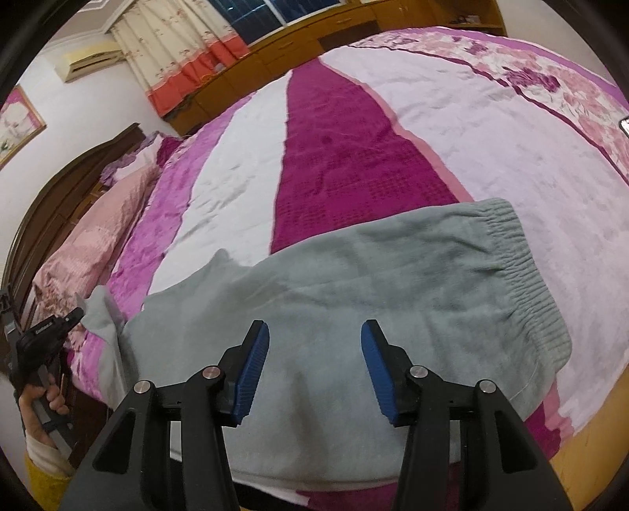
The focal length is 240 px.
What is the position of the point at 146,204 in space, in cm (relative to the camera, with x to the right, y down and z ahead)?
(-73.1, -25.8, 84.4)

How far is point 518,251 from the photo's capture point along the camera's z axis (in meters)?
0.102

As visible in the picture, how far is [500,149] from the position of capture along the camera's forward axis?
0.521ft

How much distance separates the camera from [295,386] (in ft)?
0.473

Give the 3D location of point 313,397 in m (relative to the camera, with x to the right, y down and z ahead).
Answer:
(0.000, 0.083, 0.135)

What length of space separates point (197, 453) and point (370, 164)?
261mm

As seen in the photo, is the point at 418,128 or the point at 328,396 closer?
the point at 328,396

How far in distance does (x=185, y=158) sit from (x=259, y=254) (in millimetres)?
953

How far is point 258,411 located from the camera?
0.485 feet

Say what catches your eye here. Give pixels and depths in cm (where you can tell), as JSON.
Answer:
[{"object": "elastic waistband", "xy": [527, 275]}, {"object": "grey pants", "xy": [354, 283], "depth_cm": 15.8}]

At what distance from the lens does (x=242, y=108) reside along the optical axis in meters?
0.920

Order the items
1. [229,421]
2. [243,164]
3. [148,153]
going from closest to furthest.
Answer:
[229,421] < [243,164] < [148,153]

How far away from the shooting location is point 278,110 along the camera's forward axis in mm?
557

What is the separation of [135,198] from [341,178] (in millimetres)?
970

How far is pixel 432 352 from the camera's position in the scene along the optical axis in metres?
0.117

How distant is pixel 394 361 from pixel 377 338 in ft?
0.056

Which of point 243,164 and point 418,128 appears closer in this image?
point 418,128

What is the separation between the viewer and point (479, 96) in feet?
0.677
